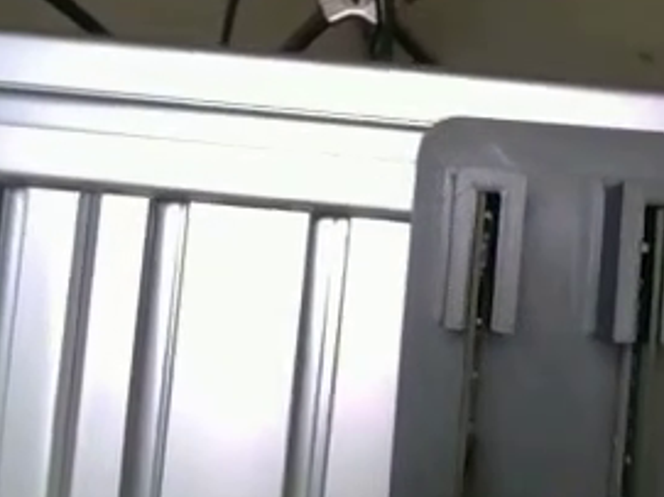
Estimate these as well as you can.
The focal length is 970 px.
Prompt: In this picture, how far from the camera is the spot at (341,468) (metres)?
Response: 0.237 metres

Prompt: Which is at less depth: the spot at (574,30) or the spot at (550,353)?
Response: The spot at (550,353)

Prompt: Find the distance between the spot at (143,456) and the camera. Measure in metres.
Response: 0.243 metres

